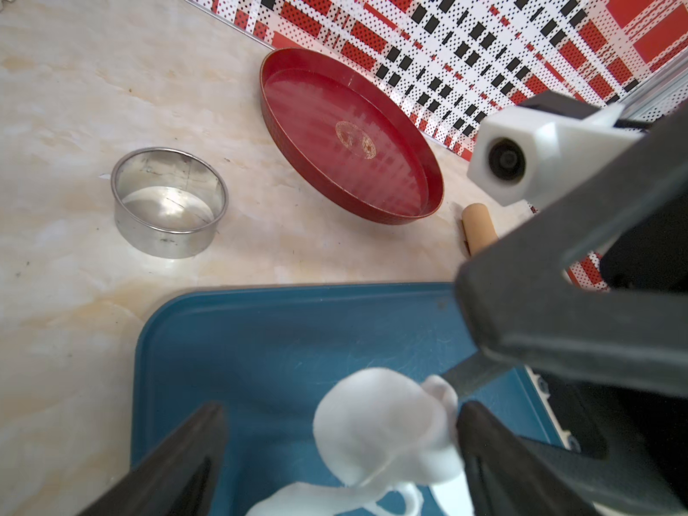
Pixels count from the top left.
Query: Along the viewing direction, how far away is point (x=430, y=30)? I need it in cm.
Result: The camera is separated from point (x=430, y=30) by 50.6 centimetres.
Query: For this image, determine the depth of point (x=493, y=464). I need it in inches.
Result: Looking through the camera, point (x=493, y=464) is about 2.9 inches away.
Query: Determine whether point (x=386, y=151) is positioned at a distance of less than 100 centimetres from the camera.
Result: yes
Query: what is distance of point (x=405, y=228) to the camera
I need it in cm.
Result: The distance from the camera to point (x=405, y=228) is 38.6 centimetres.
